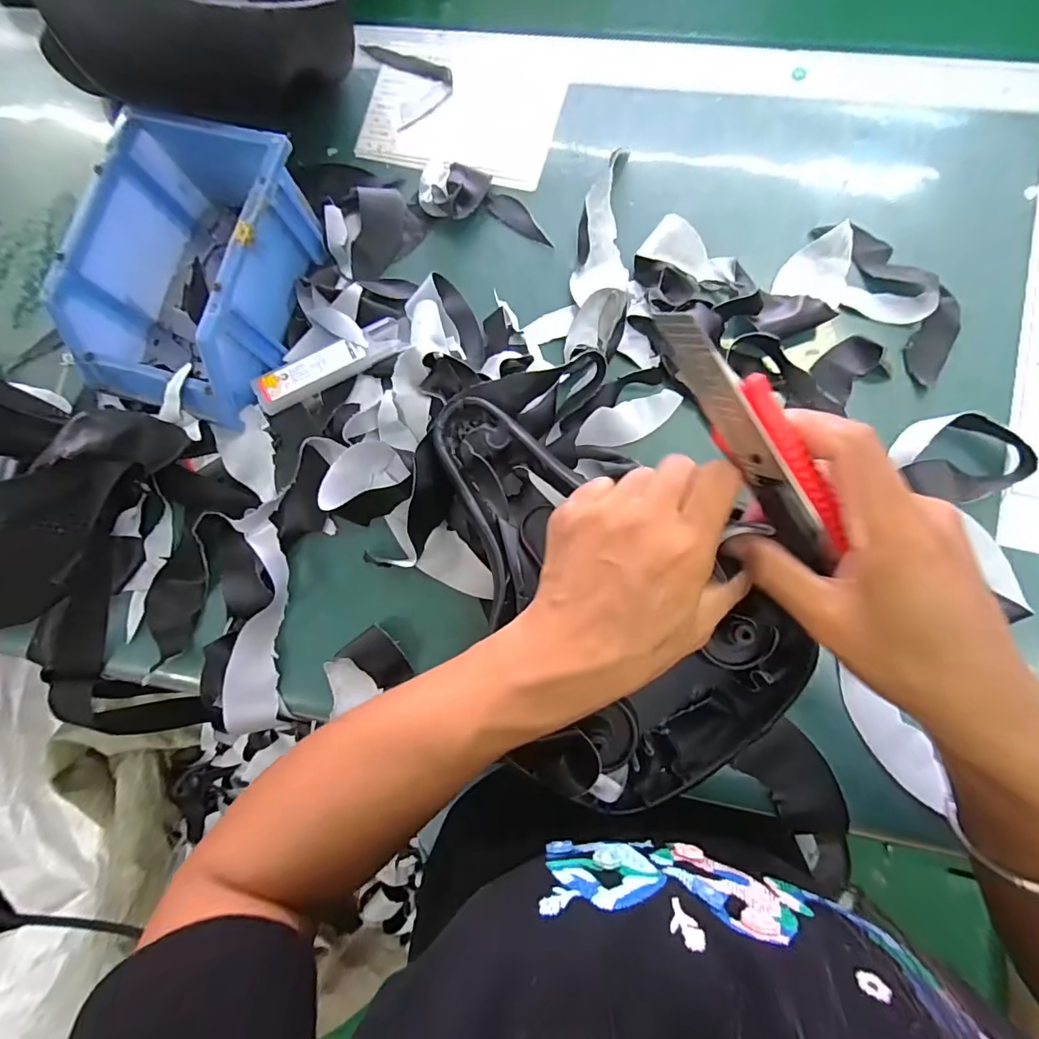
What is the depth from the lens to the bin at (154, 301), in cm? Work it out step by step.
Edges: (246, 128), (134, 400)
Real size across the line of sight ≈ 20.0 cm
Size in the image = sqrt((246 - 134)^2 + (400 - 128)^2) = 294 px
Focal length ≈ 490 px
Depth = focal length * real size / size in the image = 490 * 20.0 / 294 = 33.3 cm
